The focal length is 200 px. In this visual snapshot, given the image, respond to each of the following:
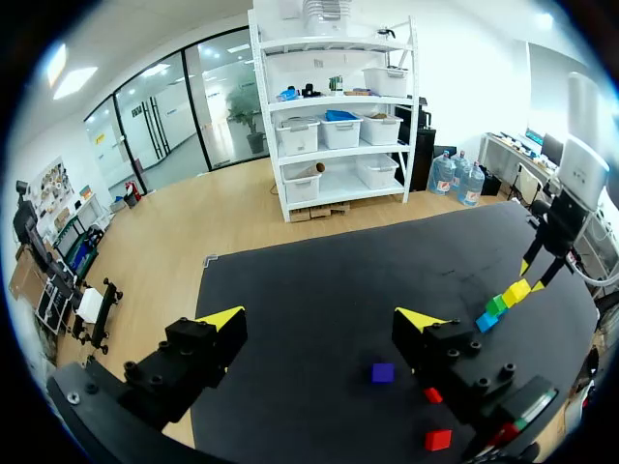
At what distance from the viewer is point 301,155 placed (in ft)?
4.50

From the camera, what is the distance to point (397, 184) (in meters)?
1.76

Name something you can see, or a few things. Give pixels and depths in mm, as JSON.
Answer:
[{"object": "purple cube", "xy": [383, 372], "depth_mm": 230}]

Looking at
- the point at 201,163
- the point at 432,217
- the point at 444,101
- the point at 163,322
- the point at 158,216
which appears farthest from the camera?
the point at 201,163

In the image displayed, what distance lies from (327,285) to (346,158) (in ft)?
5.82

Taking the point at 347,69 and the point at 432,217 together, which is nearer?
the point at 432,217

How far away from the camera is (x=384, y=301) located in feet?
1.15

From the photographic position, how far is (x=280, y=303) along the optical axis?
0.36m

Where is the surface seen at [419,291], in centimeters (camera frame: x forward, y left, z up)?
(35.4, -19.7, -10.8)

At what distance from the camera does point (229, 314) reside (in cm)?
9.2

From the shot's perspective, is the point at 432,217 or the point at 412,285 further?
the point at 432,217

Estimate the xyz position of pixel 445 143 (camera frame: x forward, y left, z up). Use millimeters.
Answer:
(1968, -1561, 1144)

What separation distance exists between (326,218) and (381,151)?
724mm

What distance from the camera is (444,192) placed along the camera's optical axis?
6.100 feet

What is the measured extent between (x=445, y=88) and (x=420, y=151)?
3.385 feet

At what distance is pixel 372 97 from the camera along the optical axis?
113.3cm

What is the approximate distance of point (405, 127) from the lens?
1449 mm

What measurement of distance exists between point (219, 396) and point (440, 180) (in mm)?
2271
